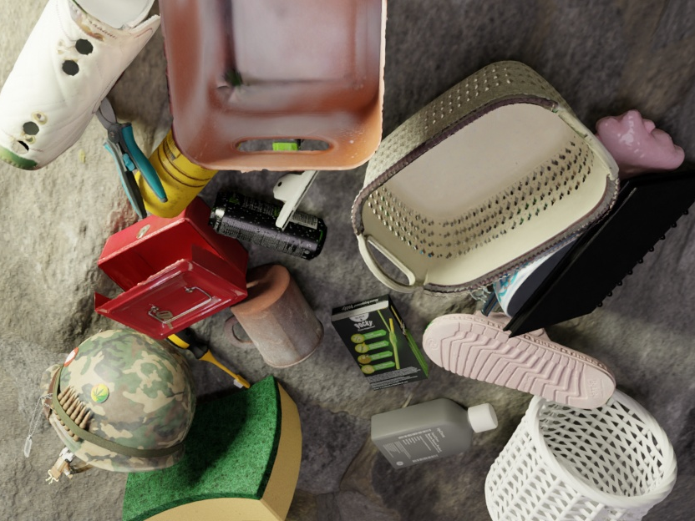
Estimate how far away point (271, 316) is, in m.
0.94
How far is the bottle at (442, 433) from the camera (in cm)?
112.3
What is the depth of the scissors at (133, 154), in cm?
84.0
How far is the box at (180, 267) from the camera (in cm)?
95.7
